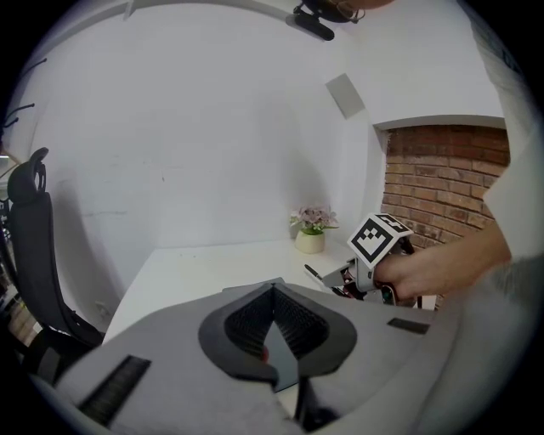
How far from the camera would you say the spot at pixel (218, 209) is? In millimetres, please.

I'd say 478 mm.

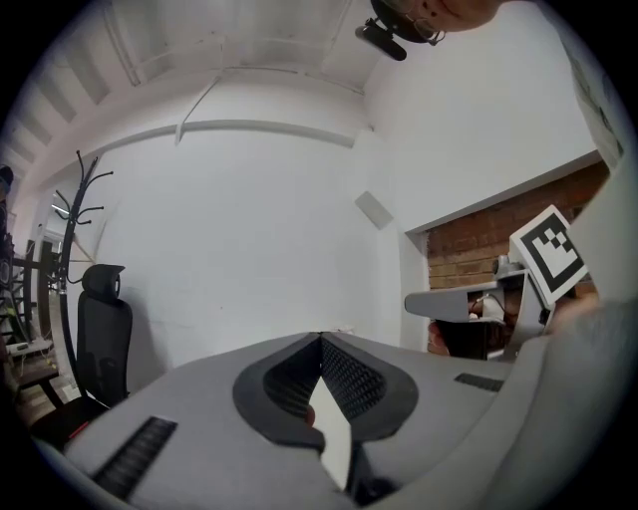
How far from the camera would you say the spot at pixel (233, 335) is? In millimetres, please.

I'd say 625 mm.

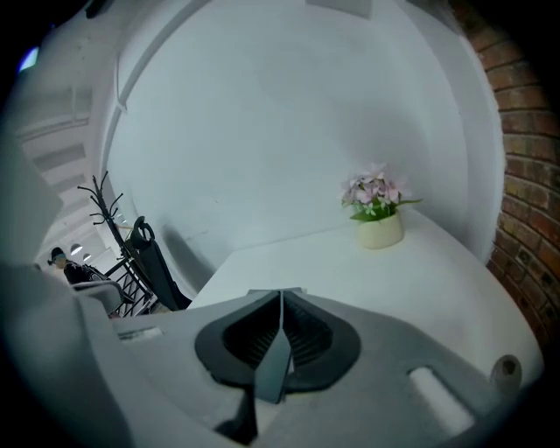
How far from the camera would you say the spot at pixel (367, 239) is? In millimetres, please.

I'd say 317 mm.

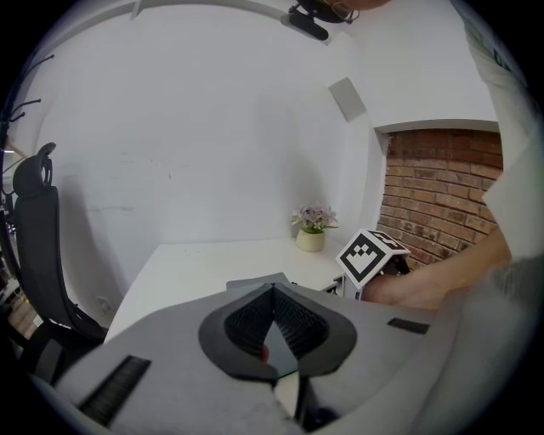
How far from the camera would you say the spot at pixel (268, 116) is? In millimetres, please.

I'd say 481 mm.

